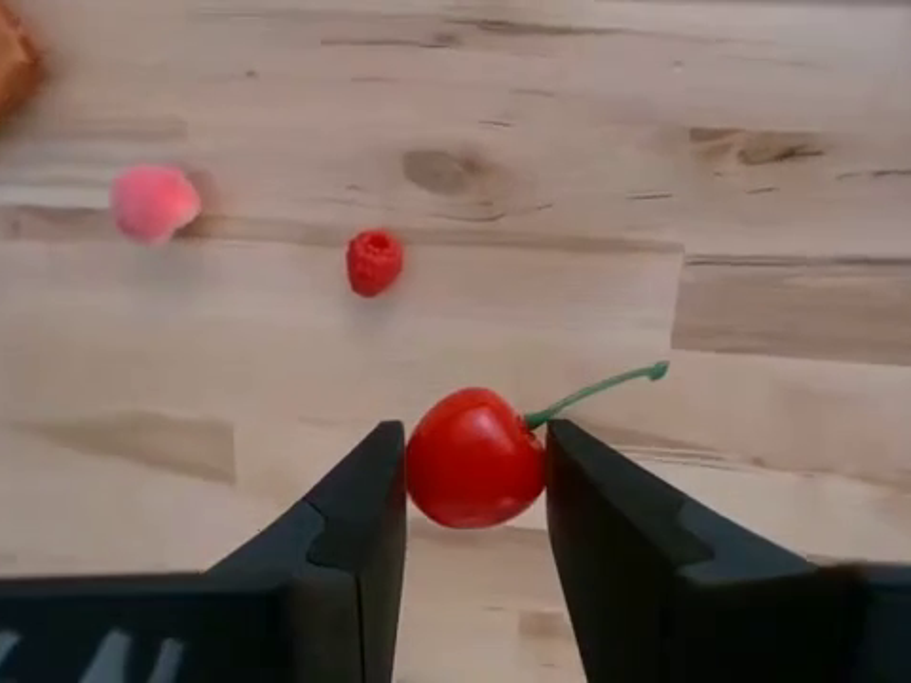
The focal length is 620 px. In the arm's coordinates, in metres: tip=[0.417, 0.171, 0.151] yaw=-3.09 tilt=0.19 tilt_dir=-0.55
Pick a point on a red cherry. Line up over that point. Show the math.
Red cherry: pixel (473, 458)
Where the gripper would land: (484, 448)
Error right in the image ≈ -0.001 m
Error up in the image ≈ 0.006 m
Image right, in the arm's axes = (cos(yaw), sin(yaw)) = (cos(-3.09), sin(-3.09)) = (-0.999, -0.052)
Image up, in the arm's axes = (-sin(yaw), cos(yaw)) = (0.052, -0.999)
Move = error right × image right + error up × image up = -0.001 × (-0.999, -0.052) + 0.006 × (0.052, -0.999) = (0.001, -0.006) m
Goal = tip + move = (0.417, 0.171) + (0.001, -0.006) = (0.418, 0.165) m
Distance to move = √(0.001² + (-0.006)²) = 0.006 m
Lined up already (within 0.02 m)? 0.006 < 0.02, so yes
